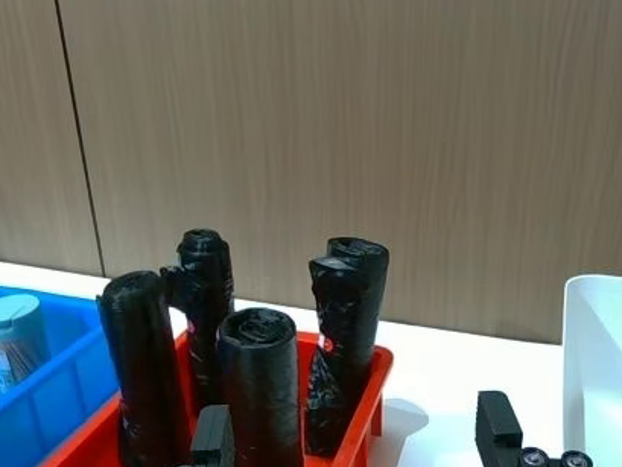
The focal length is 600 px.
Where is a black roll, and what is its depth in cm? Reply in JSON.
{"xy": [152, 432], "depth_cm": 39.4}
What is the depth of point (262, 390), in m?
0.320
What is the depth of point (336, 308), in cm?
42.8
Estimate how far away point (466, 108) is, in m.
0.557
